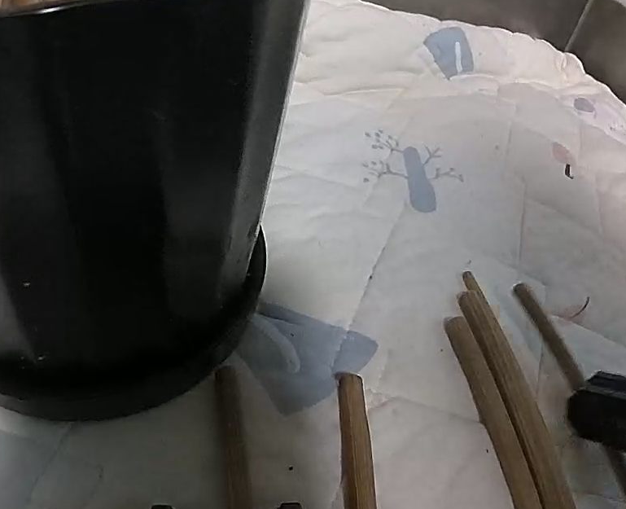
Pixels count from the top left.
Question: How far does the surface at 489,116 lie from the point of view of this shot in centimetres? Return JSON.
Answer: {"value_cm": 30.5}

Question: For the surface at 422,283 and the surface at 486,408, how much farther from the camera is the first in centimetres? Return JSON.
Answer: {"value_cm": 3.3}

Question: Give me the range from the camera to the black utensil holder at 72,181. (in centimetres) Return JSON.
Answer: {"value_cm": 7.3}

